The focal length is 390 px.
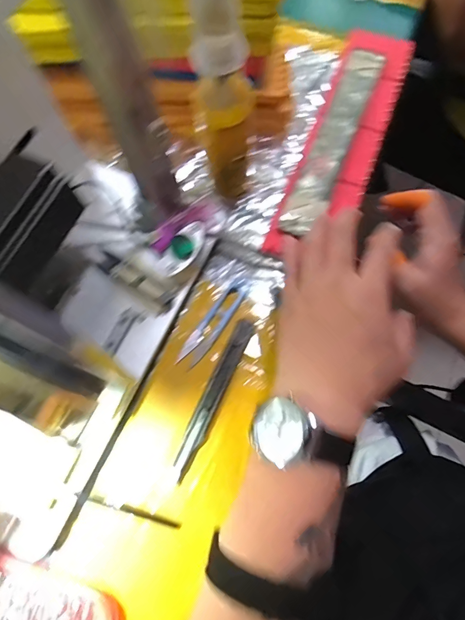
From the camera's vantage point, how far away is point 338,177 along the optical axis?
0.44 meters

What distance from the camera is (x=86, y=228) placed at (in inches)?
15.84

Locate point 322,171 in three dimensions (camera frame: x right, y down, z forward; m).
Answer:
(0.101, -0.153, 0.434)

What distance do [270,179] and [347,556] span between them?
0.39 meters

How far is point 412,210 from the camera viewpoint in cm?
39.9

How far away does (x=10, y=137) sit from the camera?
347 millimetres

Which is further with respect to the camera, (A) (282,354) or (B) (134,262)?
(B) (134,262)

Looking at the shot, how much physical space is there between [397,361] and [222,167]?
27.0 centimetres

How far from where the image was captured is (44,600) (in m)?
0.30

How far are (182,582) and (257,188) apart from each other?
0.40 metres

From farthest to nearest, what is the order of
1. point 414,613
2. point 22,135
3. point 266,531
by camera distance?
point 22,135 > point 414,613 > point 266,531

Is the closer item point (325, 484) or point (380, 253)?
point (325, 484)

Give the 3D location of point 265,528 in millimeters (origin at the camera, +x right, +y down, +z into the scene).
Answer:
(21, 135, 237)

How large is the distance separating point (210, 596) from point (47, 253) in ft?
0.97

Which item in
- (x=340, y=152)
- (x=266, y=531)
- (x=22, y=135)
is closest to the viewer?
(x=266, y=531)

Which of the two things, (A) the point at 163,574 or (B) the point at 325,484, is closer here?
(B) the point at 325,484

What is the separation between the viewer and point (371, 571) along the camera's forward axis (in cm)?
31.1

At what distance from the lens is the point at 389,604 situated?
0.30 m

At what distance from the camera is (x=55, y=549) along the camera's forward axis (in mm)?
318

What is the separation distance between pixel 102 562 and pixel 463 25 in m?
0.81

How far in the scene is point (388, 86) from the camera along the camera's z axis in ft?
1.61

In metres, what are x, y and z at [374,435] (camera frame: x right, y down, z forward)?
(0.197, 0.174, 0.531)

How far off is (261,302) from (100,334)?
0.509ft
